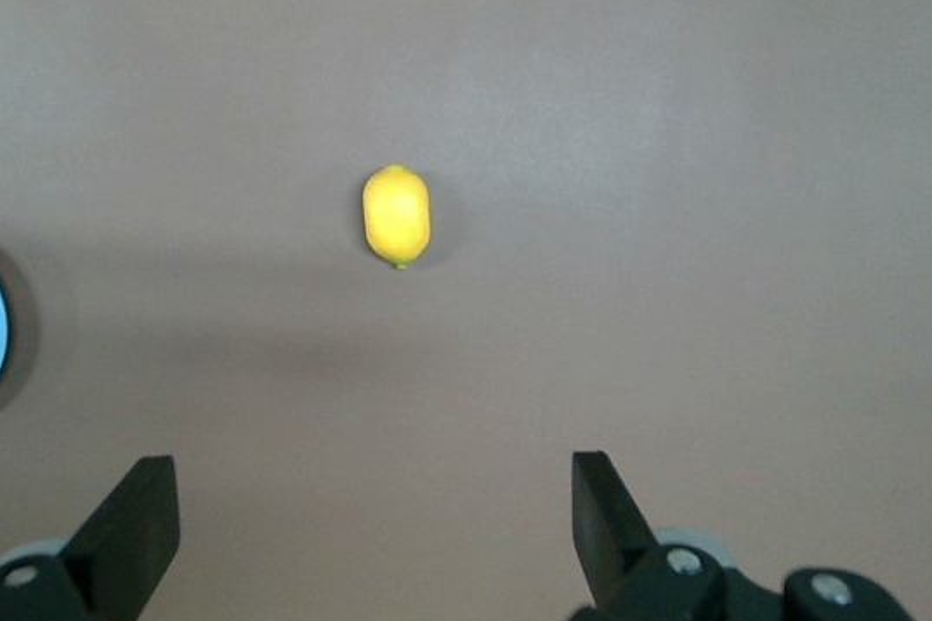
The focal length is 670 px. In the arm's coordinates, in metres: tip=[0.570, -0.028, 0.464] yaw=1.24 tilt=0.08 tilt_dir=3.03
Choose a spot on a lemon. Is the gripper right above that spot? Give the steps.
Lemon: at (398, 217)
Going straight down, the gripper lands at: (414, 264)
Error right in the picture: about -0.011 m
Error up in the picture: about 0.046 m
Picture right, in the arm's axes = (cos(yaw), sin(yaw)) = (cos(1.24), sin(1.24)) = (0.325, 0.946)
Picture up, in the arm's axes = (-sin(yaw), cos(yaw)) = (-0.946, 0.325)
Move = error right * picture right + error up * picture up = -0.011 * (0.325, 0.946) + 0.046 * (-0.946, 0.325) = (-0.047, 0.005) m
Goal = tip + move = (0.570, -0.028) + (-0.047, 0.005) = (0.523, -0.023) m
Length of the move = sqrt((-0.047)^2 + 0.005^2) = 0.047 m
Lined up (within 0.02 m)? 0.047 >= 0.02, so no
